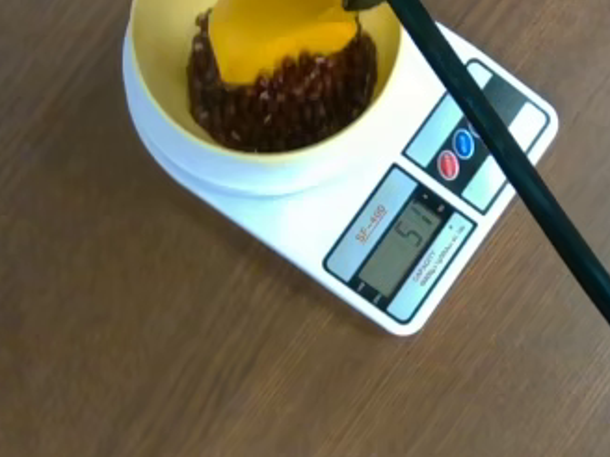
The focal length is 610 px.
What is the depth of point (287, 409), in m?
0.328
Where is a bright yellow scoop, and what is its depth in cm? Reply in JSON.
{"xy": [279, 17], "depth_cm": 25.0}
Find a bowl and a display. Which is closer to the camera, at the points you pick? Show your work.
Bowl: pixel (164, 30), depth ≈ 28.3 cm
Display: pixel (408, 238), depth ≈ 31.9 cm
Compare the depths: 28.3 < 31.9
Answer: bowl
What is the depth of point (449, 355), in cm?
33.2
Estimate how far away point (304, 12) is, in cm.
24.8
